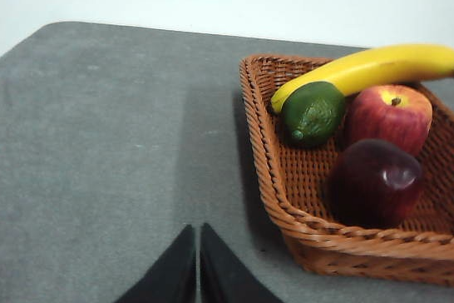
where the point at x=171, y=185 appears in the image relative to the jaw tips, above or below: above
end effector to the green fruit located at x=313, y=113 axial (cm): 23
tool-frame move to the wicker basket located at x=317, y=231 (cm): 7 to the right, 5 down, 8 forward
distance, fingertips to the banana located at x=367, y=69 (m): 0.35
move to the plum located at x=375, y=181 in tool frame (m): 0.12 to the right, 0.04 down, 0.12 forward
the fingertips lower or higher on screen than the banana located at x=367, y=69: lower
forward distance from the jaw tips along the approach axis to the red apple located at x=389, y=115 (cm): 20
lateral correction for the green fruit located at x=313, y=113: right
